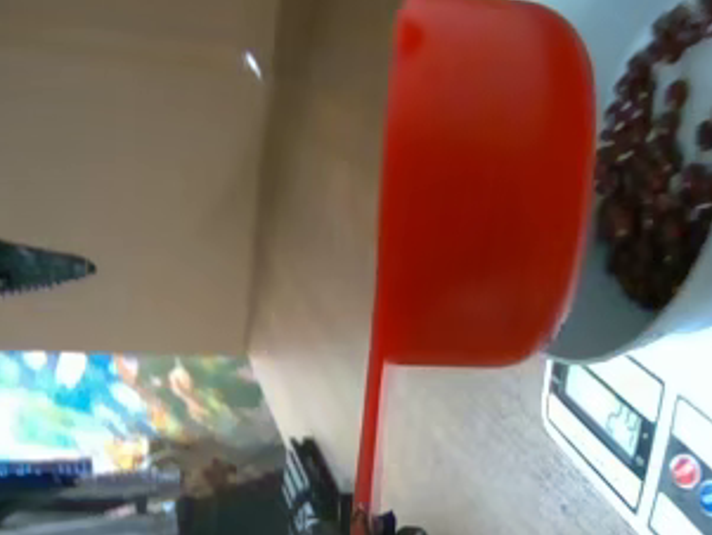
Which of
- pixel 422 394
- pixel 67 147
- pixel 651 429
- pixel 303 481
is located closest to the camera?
pixel 651 429

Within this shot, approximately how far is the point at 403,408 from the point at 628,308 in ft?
1.050

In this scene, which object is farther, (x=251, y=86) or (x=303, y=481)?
(x=251, y=86)

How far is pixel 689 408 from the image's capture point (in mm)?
243

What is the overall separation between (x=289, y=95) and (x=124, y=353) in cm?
44.3

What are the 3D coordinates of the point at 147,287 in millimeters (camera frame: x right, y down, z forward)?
(-281, 28, 1054)

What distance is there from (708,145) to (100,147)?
2.862ft

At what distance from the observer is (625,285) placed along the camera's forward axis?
0.228m

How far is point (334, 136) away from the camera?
2.331 feet

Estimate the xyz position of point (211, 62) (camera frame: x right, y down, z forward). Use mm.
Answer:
(-178, -254, 966)

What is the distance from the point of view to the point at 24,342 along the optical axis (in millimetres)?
1027

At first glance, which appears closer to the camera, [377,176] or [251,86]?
[377,176]

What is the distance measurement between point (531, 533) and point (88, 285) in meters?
0.793

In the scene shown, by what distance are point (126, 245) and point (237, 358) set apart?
23.1 centimetres

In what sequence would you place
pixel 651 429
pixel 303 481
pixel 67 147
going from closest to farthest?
1. pixel 651 429
2. pixel 303 481
3. pixel 67 147

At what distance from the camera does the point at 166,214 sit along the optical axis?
3.362 feet

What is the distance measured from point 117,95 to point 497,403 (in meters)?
0.715

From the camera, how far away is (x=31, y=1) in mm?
889

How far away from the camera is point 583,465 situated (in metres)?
0.307

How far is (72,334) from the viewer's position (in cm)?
104.6

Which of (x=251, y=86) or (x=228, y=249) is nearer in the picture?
(x=251, y=86)

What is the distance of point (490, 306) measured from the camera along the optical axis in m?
0.104

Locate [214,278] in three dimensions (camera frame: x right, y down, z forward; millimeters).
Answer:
(-195, 15, 1076)
